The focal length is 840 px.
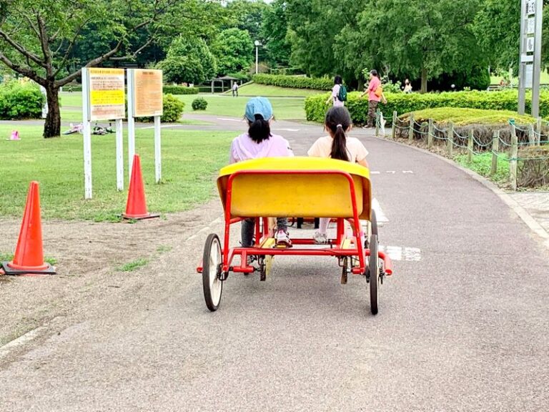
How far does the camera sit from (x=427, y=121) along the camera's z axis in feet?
72.7

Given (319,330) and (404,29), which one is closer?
(319,330)

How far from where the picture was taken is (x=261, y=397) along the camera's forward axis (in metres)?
4.20

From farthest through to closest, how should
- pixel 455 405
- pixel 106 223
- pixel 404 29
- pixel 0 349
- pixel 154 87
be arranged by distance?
1. pixel 404 29
2. pixel 154 87
3. pixel 106 223
4. pixel 0 349
5. pixel 455 405

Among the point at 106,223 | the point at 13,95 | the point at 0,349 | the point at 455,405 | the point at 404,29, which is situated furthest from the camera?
the point at 404,29

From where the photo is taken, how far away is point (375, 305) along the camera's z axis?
5.73 metres

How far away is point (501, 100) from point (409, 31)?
18724mm

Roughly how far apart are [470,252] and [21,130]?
26.0 m

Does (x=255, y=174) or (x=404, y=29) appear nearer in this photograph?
(x=255, y=174)

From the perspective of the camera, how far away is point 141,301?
6266mm

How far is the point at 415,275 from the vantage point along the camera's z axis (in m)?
7.15

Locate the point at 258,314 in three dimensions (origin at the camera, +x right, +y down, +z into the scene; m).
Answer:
(-0.11, 0.75, 5.84)

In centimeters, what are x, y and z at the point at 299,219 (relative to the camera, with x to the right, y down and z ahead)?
(21, 11, 693)

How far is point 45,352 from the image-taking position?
16.4ft

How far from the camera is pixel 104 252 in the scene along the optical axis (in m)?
8.17

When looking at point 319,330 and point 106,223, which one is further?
point 106,223

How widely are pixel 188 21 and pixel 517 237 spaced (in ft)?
57.4

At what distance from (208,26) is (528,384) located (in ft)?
71.4

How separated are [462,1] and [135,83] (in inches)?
1456

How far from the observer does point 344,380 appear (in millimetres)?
4453

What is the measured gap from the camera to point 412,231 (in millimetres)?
9484

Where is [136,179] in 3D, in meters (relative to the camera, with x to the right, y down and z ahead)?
(-1.64, -0.32, 9.98)

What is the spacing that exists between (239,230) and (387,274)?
12.1 feet
